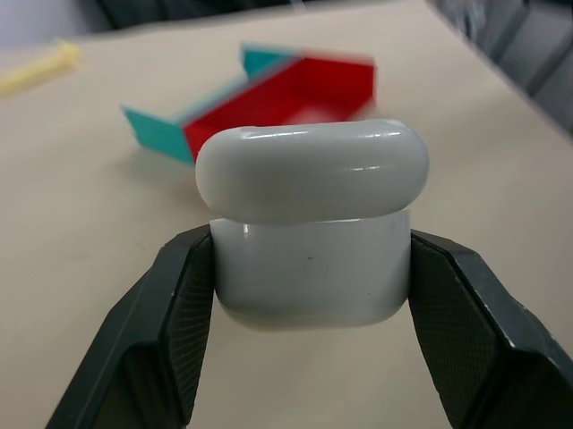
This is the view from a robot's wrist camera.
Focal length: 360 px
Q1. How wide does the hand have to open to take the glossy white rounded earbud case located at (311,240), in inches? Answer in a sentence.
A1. Measured across, the glossy white rounded earbud case located at (311,240) comes to 2.0 in.

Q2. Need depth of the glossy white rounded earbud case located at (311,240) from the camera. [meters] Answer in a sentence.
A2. The distance from the camera to the glossy white rounded earbud case located at (311,240) is 0.084 m.

